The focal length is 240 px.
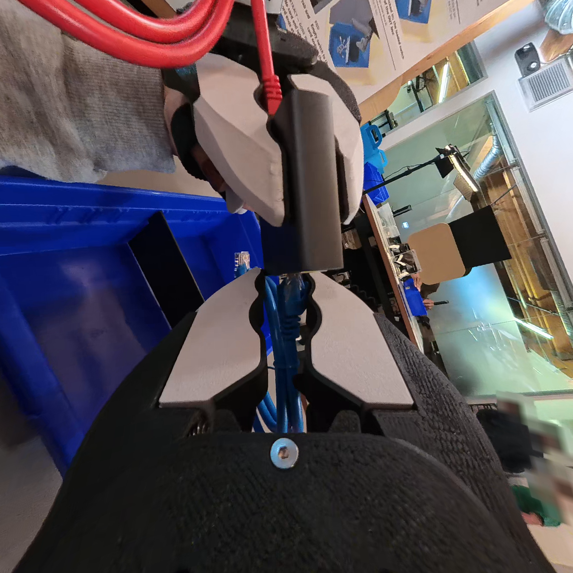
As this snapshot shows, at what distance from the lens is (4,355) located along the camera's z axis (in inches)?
6.41

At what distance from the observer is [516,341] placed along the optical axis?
306.0 centimetres

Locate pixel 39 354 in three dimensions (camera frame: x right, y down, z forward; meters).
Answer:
(-0.177, 0.048, 0.172)

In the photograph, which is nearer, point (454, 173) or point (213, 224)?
point (213, 224)

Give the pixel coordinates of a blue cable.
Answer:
(289, 313)

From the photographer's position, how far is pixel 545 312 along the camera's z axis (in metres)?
3.000

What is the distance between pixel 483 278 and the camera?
3.171 metres

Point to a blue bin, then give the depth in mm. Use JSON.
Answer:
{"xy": [92, 248], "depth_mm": 265}

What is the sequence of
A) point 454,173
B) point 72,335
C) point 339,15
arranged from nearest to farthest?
point 72,335, point 339,15, point 454,173

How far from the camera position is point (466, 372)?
335.5 cm

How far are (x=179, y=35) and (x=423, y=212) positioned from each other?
401.9 centimetres

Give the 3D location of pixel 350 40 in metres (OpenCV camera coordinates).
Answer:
(0.107, -0.410, 0.400)

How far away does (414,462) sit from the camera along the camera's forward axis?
4.9 cm

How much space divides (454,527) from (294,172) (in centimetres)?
9.2

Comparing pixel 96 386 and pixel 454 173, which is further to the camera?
pixel 454 173

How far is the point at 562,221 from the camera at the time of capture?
2736 mm

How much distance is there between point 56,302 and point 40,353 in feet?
0.242

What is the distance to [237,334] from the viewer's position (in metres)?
0.084

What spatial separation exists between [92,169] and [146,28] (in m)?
0.149
